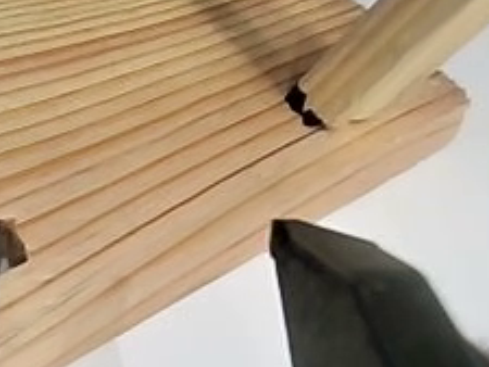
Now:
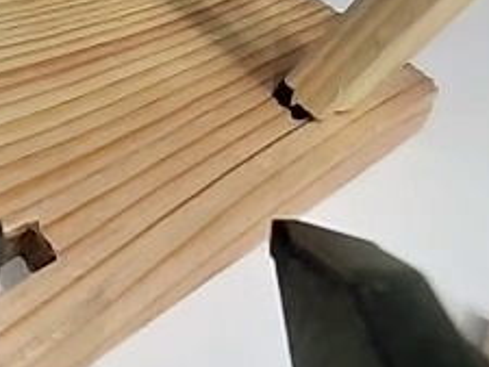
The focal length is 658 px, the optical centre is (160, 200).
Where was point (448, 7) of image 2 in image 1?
[476, 15]
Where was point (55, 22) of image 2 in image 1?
[63, 11]
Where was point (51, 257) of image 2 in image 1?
[22, 258]
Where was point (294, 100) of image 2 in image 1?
[306, 106]
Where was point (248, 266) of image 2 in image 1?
[242, 278]
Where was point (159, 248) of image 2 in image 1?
[140, 256]
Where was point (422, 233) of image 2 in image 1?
[438, 255]
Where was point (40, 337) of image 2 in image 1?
out of view
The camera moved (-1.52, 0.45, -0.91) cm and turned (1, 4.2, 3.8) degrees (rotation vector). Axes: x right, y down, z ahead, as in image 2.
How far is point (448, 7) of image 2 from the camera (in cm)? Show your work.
Match in image 1: (476, 15)
Lens distortion: small
With the camera's turn undone = (476, 15) rotated by (-1, -4.2, -3.8) degrees = (405, 15)
Parallax in x = 405 - 448 = -43 px
Pixels from centre = 405 - 160 = 245 px
Depth = (focal length × move right - pixels from centre × move ahead) / parallax = (658 × (-1.52) - 245 × (-0.91)) / (-43) = (-1000.16 - (-222.95)) / (-43) = -777.21 / (-43) = 18.1 cm
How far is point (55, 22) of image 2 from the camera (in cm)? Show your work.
Match in image 1: (63, 11)
Lens distortion: small
With the camera's turn undone = (63, 11) rotated by (-1, -4.2, -3.8) degrees = (2, 29)
Parallax in x = 2 - 55 = -53 px
Pixels from centre = 2 - 160 = -158 px
Depth = (focal length × move right - pixels from centre × move ahead) / parallax = (658 × (-1.52) - (-158) × (-0.91)) / (-53) = (-1000.16 - 143.78) / (-53) = -1143.94 / (-53) = 21.6 cm
